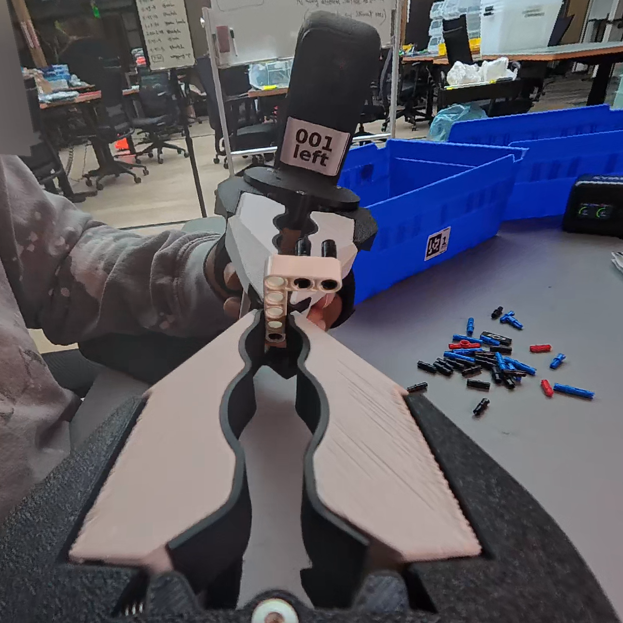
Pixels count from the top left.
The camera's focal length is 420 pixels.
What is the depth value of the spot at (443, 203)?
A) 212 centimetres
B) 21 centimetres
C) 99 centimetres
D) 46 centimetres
D)

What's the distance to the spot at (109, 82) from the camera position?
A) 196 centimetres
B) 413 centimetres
B)

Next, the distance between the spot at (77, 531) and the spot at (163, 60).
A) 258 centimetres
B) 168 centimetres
A)

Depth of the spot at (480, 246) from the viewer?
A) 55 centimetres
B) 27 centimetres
A)

